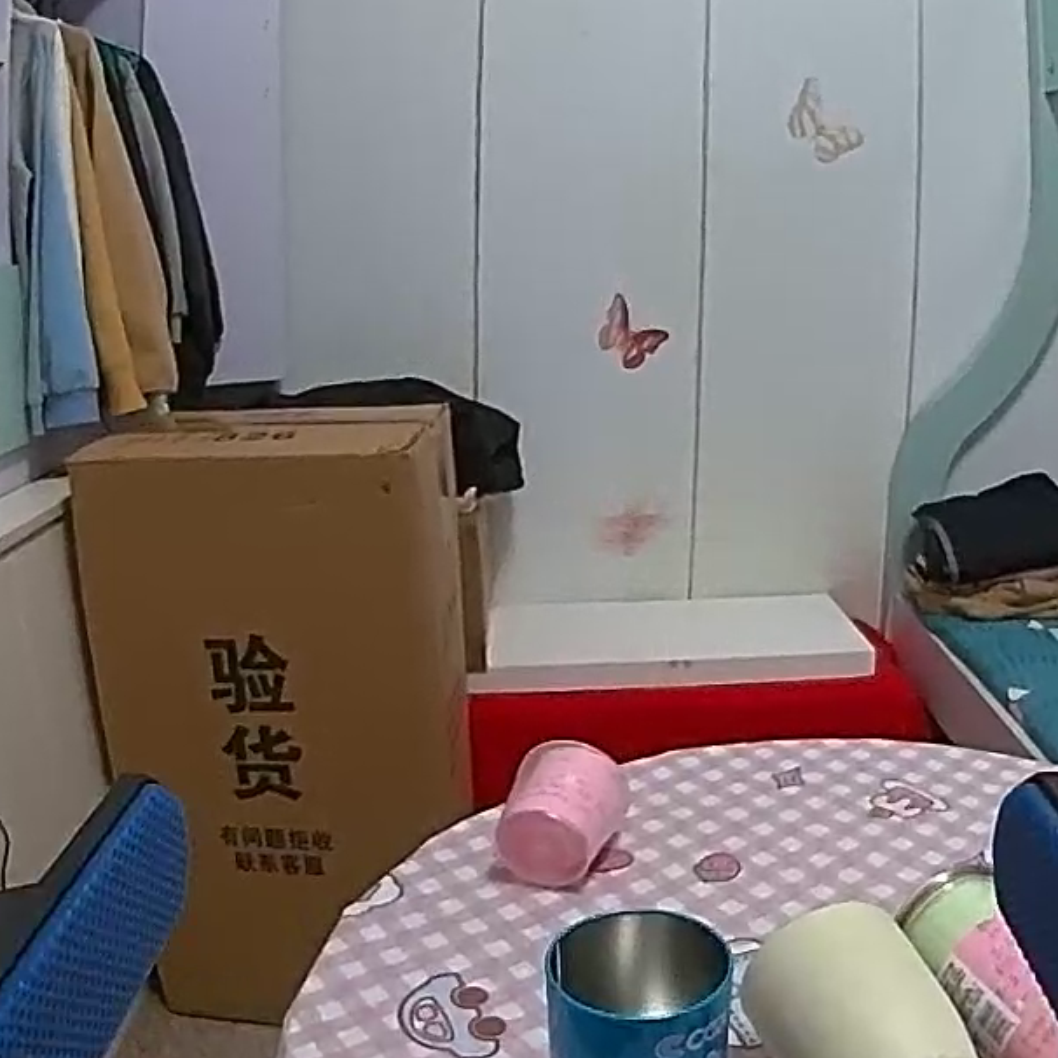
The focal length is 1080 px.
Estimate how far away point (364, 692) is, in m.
1.245
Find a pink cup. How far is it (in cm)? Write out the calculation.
Position in the image: (563, 809)
Edges: (535, 885), (586, 744)
Span in the image = √((586 − 535)² + (885 − 744)²) = 150 px
Real span ≈ 8.7 cm
Depth = focal length × real span / span in the image = 1080 × 8.7 / 150 = 62.6 cm
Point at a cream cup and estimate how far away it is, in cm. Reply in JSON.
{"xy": [865, 1037], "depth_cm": 36.2}
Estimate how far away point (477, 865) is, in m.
0.604
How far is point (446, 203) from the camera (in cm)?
182.2
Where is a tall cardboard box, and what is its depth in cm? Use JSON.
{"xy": [276, 688], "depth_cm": 123.7}
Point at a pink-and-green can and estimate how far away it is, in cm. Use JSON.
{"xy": [990, 987], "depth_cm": 39.4}
